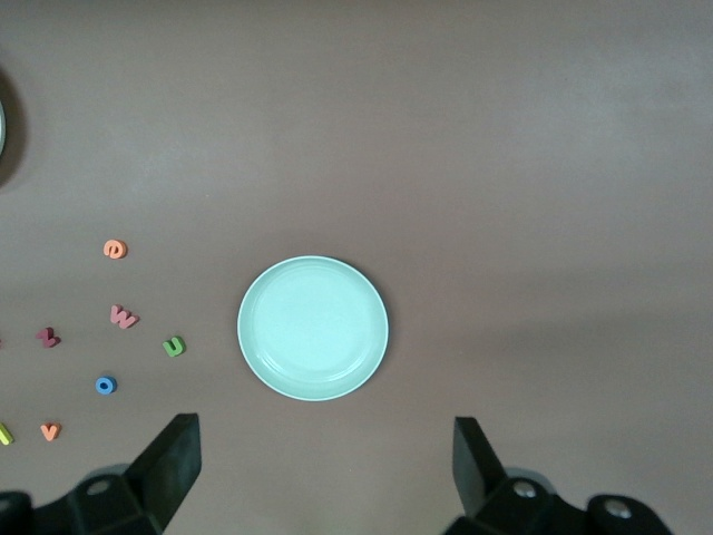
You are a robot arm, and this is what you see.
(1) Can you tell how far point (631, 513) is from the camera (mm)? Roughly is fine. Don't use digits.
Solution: ninety-three millimetres
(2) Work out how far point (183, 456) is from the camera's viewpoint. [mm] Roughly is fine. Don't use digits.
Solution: one hundred thirty-five millimetres
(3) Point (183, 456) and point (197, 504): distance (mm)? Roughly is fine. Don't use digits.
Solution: six hundred twenty millimetres
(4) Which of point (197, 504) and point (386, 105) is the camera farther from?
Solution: point (197, 504)
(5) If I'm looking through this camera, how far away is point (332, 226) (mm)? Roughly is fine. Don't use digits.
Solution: five hundred sixty-nine millimetres
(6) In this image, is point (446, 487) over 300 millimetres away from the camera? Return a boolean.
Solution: true
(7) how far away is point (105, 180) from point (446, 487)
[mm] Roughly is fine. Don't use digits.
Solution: six hundred forty-two millimetres
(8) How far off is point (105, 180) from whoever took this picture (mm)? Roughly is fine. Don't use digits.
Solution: five hundred sixty-seven millimetres
